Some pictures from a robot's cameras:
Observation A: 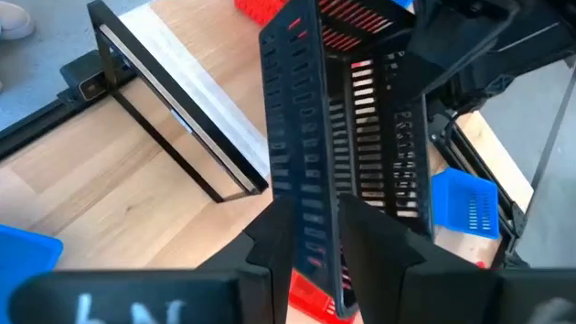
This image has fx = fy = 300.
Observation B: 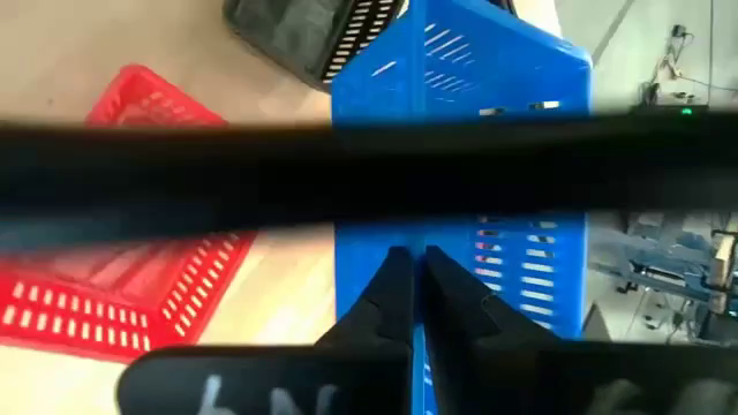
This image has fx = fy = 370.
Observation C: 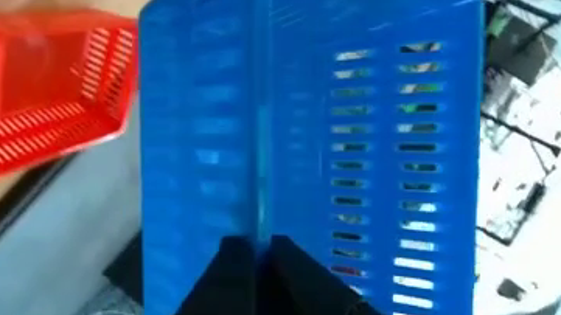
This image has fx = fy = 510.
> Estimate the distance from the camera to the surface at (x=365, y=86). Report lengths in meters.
Approx. 0.195 m
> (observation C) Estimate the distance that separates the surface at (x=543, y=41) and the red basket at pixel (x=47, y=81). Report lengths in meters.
Approx. 3.881 m
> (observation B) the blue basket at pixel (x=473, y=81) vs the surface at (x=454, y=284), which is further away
The blue basket at pixel (x=473, y=81)
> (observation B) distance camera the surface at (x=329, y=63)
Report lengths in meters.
Approx. 0.309 m
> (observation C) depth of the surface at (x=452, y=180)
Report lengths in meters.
Approx. 0.181 m
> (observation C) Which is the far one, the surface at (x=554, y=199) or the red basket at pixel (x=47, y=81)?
The surface at (x=554, y=199)
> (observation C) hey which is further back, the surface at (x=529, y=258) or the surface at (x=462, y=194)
The surface at (x=529, y=258)
